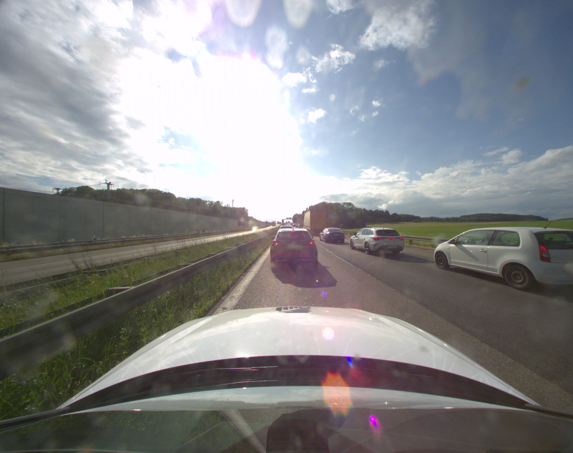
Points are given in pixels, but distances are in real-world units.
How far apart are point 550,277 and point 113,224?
40.5 m

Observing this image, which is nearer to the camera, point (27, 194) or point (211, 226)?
point (27, 194)

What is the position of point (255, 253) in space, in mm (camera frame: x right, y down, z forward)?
(-1783, 1434, 10992)

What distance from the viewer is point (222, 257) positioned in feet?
23.1

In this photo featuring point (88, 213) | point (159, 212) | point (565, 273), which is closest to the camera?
point (565, 273)

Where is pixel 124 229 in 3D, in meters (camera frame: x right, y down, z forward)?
(-25.37, 0.63, 32.78)

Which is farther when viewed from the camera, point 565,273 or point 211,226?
point 211,226

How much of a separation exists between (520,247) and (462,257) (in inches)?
64.3

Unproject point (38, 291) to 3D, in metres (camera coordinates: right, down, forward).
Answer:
(-4.19, 1.08, 3.57)

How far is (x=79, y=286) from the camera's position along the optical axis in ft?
13.0

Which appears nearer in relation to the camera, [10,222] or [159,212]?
[10,222]

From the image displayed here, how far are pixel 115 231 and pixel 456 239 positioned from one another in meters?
39.0

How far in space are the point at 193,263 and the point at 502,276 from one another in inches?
305

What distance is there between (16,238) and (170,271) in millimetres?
27031

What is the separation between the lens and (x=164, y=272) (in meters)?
4.43

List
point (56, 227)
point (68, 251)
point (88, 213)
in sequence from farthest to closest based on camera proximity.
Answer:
point (88, 213) → point (56, 227) → point (68, 251)

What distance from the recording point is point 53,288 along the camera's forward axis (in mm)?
3783

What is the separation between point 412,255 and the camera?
1096 centimetres

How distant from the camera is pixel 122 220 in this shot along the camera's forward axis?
32.5m

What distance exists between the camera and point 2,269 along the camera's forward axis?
417 inches

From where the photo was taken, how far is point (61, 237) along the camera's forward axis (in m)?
23.6

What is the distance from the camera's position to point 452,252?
6981mm

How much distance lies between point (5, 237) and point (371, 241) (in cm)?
3039
